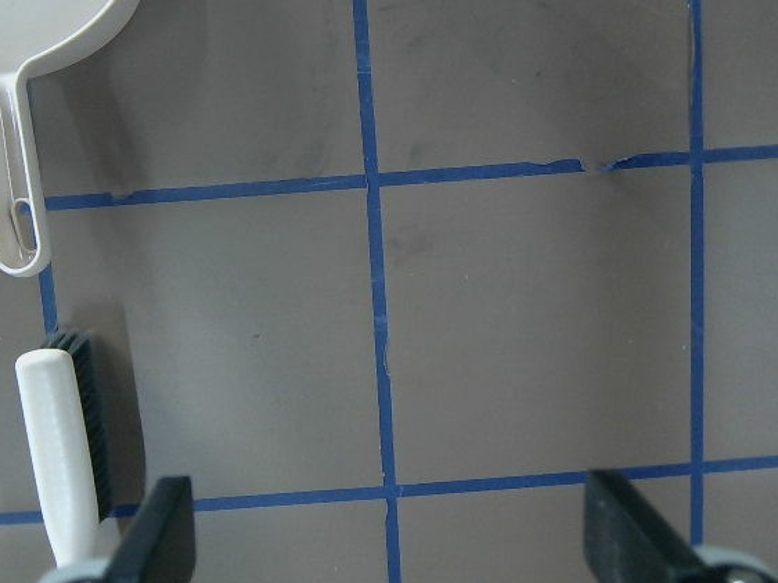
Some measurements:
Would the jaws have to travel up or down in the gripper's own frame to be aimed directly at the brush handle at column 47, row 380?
Down.
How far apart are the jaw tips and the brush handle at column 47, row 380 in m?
0.334 metres.
